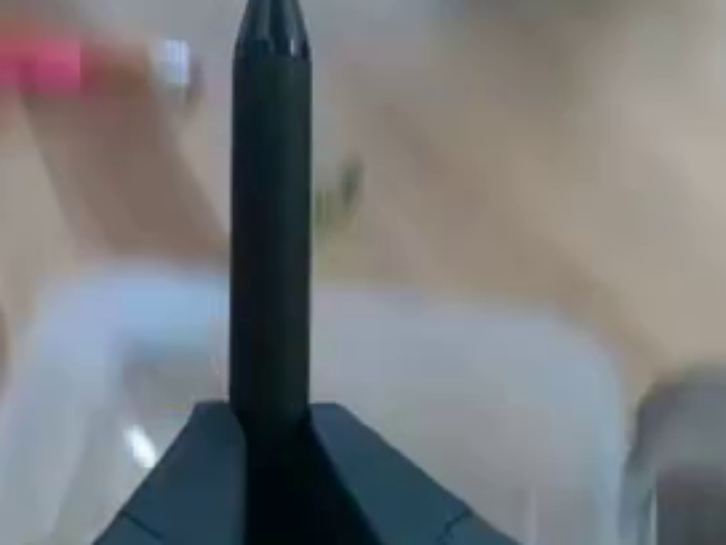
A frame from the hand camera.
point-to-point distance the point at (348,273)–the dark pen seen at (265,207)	15.7 centimeters.
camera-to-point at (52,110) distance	29.0 centimeters.
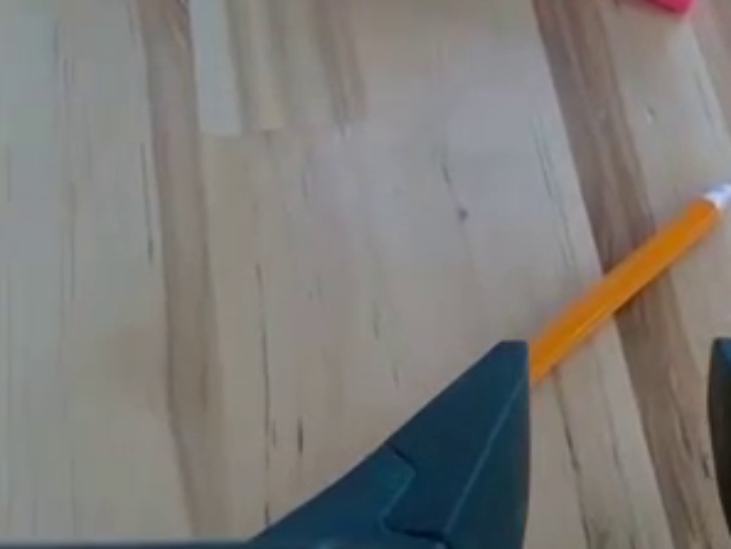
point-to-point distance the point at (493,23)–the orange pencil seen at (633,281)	8.0 centimeters.
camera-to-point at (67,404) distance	18.0 centimeters.
